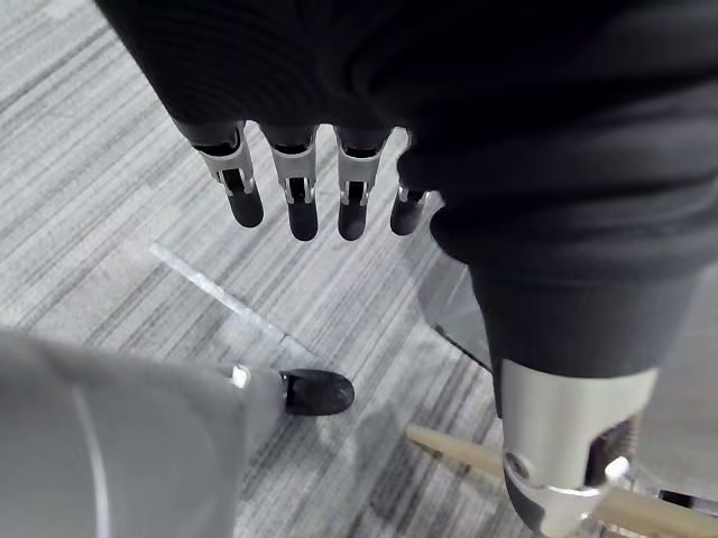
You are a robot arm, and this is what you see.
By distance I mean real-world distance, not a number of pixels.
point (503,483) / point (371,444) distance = 8.6 inches
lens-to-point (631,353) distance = 3.1 inches
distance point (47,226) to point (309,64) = 24.4 inches
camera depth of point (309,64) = 2.5 inches
